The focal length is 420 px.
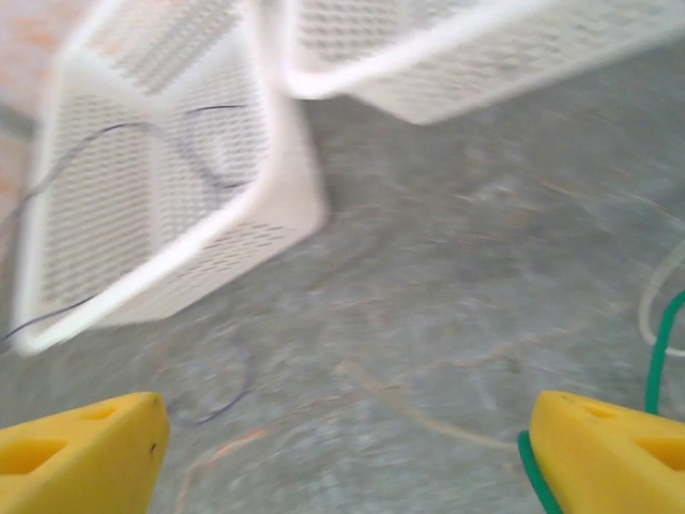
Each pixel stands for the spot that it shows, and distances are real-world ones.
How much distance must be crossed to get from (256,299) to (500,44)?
239 millimetres

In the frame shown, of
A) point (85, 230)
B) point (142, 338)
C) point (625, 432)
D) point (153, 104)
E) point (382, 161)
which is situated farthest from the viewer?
point (153, 104)

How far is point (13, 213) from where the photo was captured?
0.721 meters

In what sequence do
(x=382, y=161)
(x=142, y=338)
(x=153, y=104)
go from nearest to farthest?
(x=382, y=161), (x=142, y=338), (x=153, y=104)

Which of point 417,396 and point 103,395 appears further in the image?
point 103,395

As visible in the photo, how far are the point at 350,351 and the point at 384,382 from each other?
3.2cm

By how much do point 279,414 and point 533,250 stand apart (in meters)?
0.196

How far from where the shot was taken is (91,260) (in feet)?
1.192

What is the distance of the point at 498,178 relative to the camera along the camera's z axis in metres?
0.251

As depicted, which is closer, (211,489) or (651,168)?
(651,168)

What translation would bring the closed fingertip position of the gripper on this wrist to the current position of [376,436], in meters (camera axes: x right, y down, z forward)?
(0.017, 0.073, 0.154)

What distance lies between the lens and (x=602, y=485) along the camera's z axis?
70 mm

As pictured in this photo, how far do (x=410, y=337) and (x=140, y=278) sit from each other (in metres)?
0.161

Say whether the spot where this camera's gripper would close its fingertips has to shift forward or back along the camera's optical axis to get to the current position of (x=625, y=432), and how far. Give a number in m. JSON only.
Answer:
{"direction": "back", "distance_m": 0.022}

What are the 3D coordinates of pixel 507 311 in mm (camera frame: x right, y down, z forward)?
(88, 31, 227)

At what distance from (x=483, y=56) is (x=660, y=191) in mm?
110

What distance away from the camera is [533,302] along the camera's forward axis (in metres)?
0.221

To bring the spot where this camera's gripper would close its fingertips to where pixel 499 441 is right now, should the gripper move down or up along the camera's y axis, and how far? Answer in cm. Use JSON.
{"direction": "down", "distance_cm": 6.1}

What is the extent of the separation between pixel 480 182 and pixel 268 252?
0.155 meters

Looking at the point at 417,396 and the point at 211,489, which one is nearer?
the point at 417,396

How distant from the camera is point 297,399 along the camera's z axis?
28.4cm

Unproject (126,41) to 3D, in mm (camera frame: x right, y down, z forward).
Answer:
(-235, -226, 442)

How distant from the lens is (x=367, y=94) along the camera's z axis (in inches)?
9.08

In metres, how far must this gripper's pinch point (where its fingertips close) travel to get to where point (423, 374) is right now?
0.159

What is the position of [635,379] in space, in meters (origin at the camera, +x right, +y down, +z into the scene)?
(0.131, 0.057, 0.189)

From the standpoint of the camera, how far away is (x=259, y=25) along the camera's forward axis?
0.249 meters

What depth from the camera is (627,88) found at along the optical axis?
0.740ft
